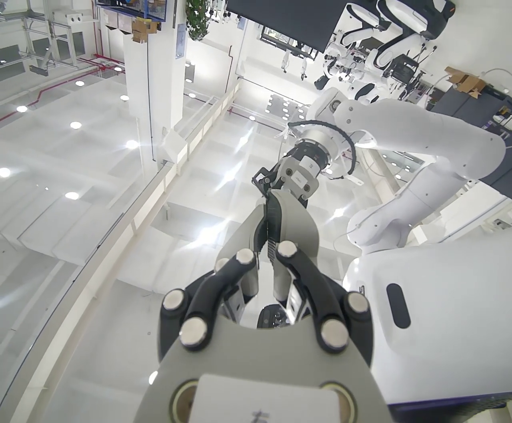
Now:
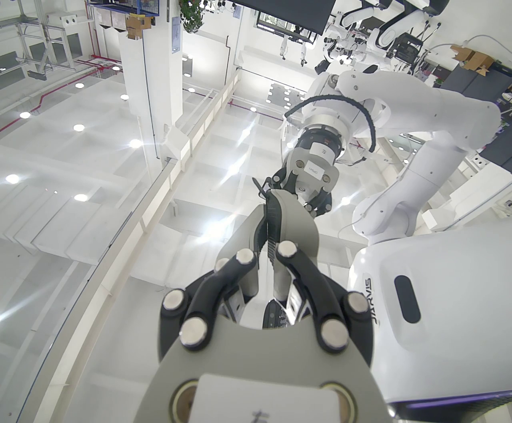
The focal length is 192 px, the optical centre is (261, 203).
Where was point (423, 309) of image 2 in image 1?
[413, 316]
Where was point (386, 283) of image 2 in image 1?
[379, 290]
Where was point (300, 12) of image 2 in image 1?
[304, 30]
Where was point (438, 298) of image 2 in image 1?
[427, 305]
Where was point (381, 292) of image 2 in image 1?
[373, 299]
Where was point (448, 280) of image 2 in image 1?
[437, 288]
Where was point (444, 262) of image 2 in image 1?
[433, 272]
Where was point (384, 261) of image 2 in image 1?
[377, 270]
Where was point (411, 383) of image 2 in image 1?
[401, 387]
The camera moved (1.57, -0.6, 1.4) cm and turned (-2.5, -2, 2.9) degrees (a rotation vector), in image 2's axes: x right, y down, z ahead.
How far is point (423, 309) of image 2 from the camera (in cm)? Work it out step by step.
Same point in image 1: (413, 316)
Lens distortion: too large to triangulate
Estimated depth ≈ 26.7 cm
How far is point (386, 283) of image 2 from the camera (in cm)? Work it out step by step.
Same point in image 1: (379, 290)
Lens distortion: small
Without the rotation = (379, 290) rotated by (2.5, 2, -2.9) degrees = (390, 276)
Disparity in y = 276 - 283 = -7 px, too small to triangulate
Estimated depth ≈ 31.8 cm
